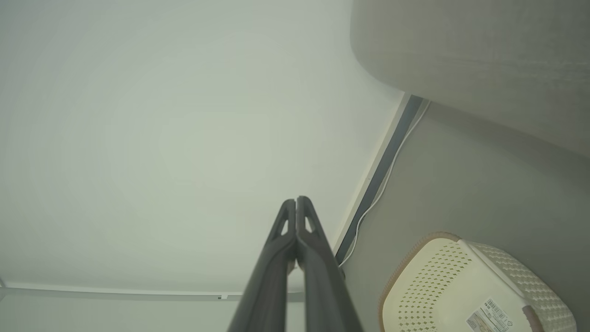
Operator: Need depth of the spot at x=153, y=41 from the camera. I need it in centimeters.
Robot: 51.8
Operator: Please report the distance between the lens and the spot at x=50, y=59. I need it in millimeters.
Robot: 495
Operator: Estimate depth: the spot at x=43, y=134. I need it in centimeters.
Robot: 56.9
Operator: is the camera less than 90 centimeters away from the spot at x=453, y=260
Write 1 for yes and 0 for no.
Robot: 1
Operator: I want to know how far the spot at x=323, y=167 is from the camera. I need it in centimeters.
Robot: 76.9
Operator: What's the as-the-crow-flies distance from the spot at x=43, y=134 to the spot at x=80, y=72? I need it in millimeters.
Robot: 211
